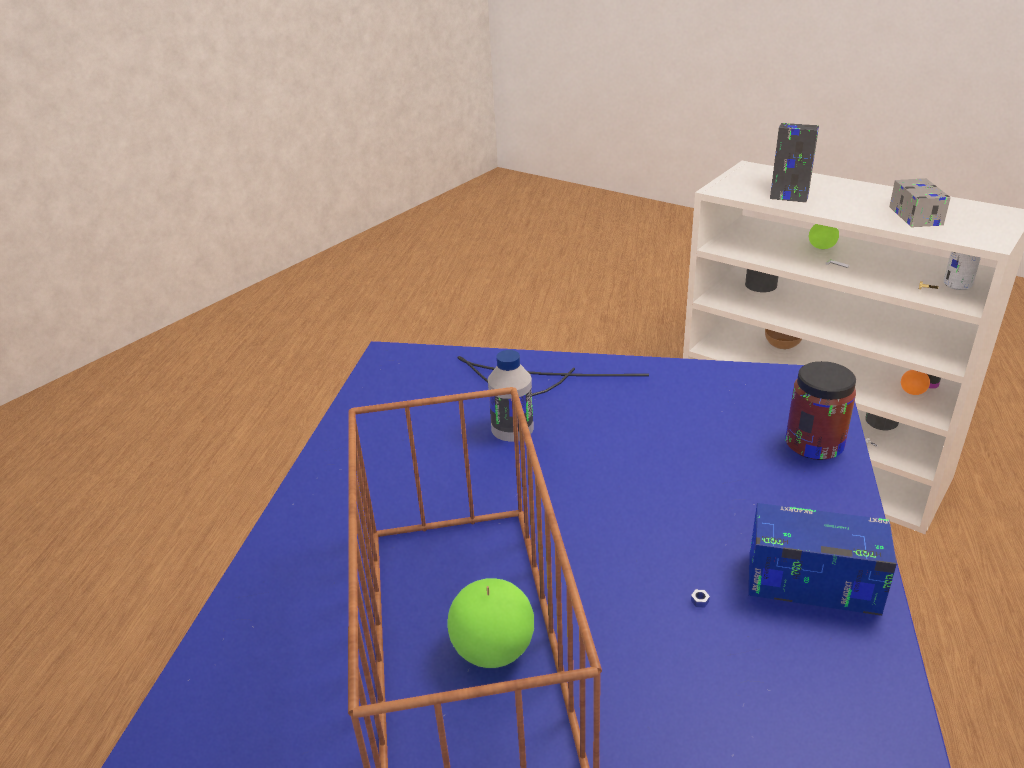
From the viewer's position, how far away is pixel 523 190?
450.9 cm

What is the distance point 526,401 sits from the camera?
1.09 m

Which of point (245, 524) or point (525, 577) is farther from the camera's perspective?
point (245, 524)

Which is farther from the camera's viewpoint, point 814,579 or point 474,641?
point 814,579

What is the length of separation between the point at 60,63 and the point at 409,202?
6.008 ft

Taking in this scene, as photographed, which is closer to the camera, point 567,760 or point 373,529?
point 567,760

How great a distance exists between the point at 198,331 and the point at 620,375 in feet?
8.45

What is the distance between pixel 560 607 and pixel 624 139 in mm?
3817

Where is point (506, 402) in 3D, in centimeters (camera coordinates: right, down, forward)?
(-0.7, 2.4, 108.2)

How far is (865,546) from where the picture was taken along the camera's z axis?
825 millimetres

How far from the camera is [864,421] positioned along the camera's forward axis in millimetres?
2374

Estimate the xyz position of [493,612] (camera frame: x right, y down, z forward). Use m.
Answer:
(-0.017, 0.212, 0.778)

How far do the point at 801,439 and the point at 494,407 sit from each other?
388 mm

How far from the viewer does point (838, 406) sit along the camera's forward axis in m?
1.00

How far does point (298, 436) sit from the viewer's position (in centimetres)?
274.5

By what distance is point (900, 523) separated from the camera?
227.0 centimetres

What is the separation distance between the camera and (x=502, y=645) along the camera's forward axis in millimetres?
775

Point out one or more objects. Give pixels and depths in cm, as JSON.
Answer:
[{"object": "nut", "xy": [701, 595], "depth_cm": 87.5}, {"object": "box", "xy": [821, 558], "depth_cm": 82.4}]
